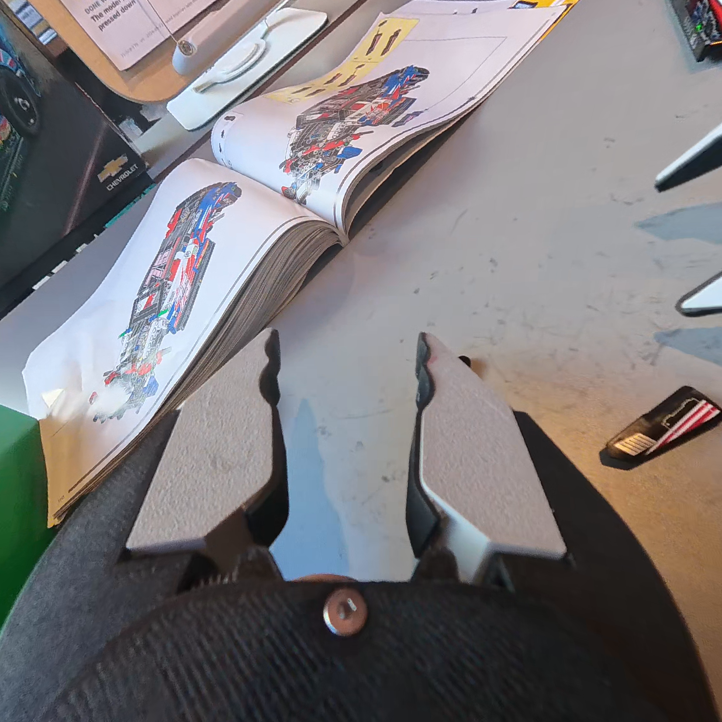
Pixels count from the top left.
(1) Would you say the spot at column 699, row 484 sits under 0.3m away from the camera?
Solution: Yep.
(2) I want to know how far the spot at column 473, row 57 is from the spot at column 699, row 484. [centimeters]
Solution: 32.6cm.
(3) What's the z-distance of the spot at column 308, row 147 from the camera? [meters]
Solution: 0.246m.
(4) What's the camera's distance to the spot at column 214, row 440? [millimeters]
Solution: 81mm.
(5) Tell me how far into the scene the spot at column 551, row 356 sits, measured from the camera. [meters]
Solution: 0.158m.
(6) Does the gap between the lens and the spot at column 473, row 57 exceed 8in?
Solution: Yep.
